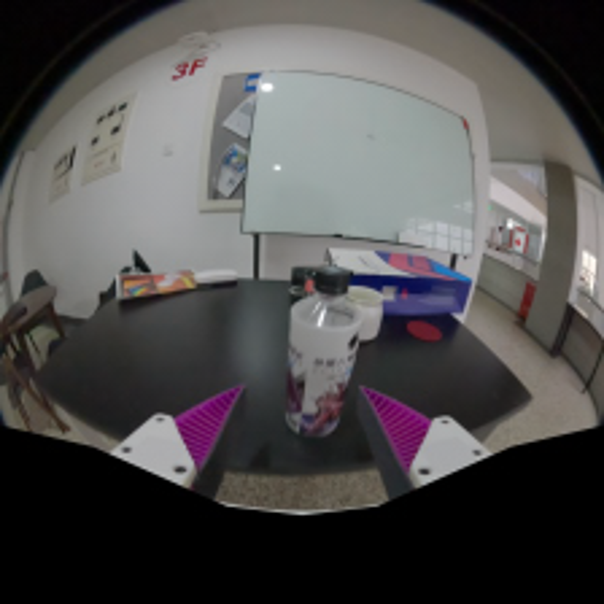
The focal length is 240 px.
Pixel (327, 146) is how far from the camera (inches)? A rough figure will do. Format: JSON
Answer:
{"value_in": 34}
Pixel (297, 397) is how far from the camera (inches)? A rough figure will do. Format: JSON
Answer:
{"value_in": 9}
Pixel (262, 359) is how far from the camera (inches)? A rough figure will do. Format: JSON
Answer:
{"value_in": 15}
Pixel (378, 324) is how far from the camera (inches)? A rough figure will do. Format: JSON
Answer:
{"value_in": 18}
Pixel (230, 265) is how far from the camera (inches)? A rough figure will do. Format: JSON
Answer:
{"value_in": 58}
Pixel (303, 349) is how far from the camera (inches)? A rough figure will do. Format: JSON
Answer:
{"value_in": 8}
